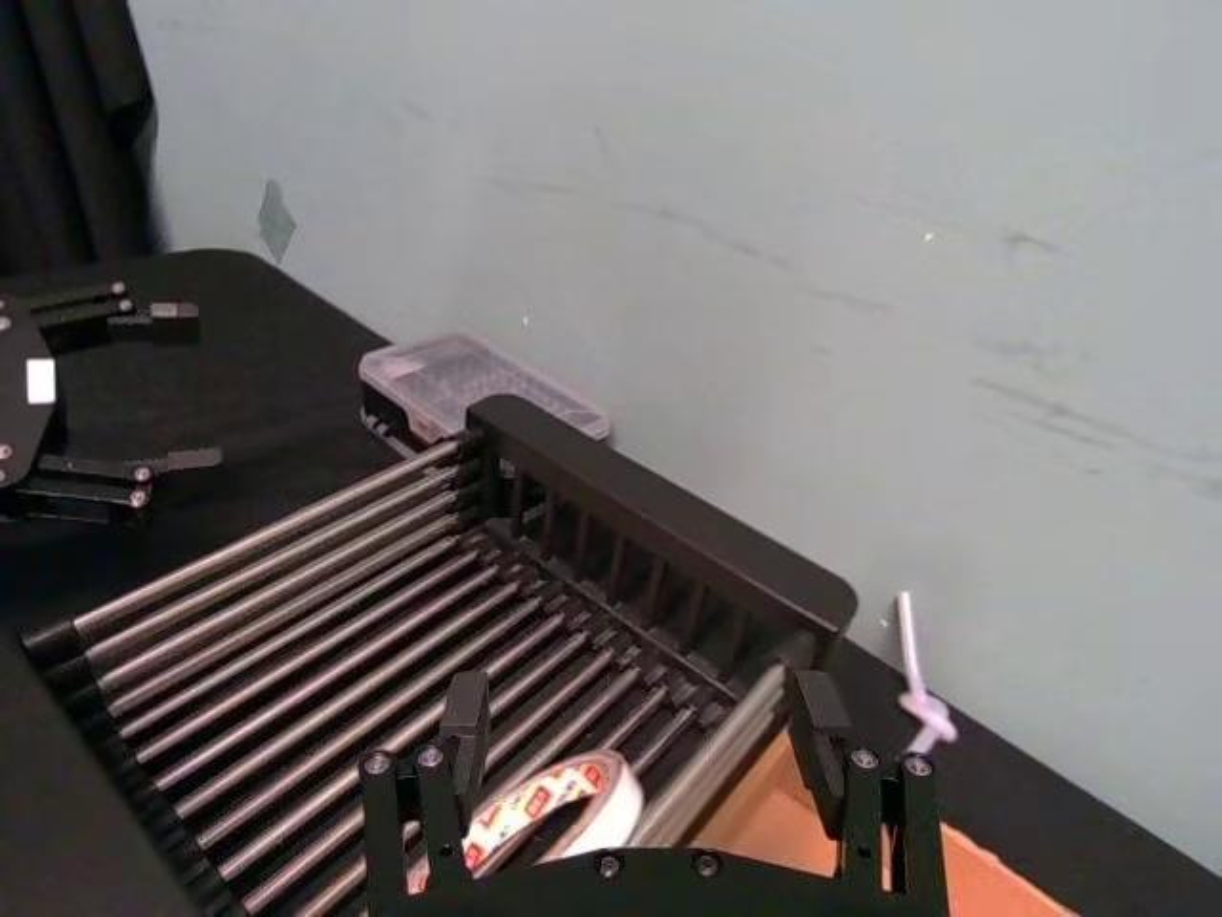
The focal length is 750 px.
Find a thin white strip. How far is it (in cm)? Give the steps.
Pixel: (915, 700)
Endpoints: (904, 591), (933, 747)
Span in the image = sqrt((933 - 904)^2 + (747 - 591)^2) = 159 px
Physical span: about 7.6 cm
Depth = focal length * physical span / span in the image = 750 * 7.6 / 159 = 35.8 cm
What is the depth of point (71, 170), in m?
0.784
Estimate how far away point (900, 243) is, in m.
0.325
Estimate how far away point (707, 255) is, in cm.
39.6
